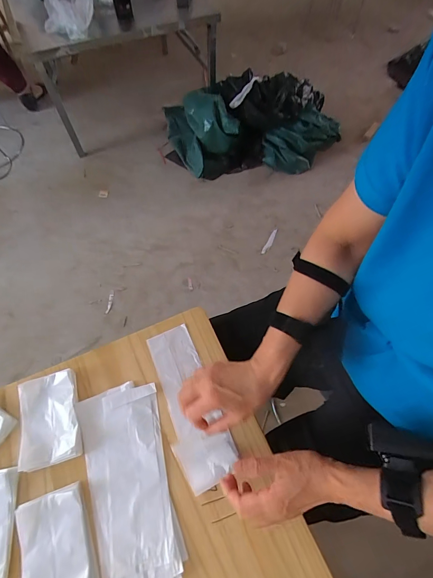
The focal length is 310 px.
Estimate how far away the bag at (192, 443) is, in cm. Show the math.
Opposite edges: (156, 335), (218, 484)
True size ~ 25.4 cm
Size in pixels = sqrt((218 - 156)**2 + (484 - 335)**2) = 161 px
Depth = focal length * true size / size in pixels = 310 * 25.4 / 161 = 48.9 cm
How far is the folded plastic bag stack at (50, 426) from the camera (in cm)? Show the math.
Opposite edges: (50, 374), (50, 466)
True size ~ 14.2 cm
Size in pixels = 466 - 374 = 92 px
Depth = focal length * true size / size in pixels = 310 * 14.2 / 92 = 47.8 cm
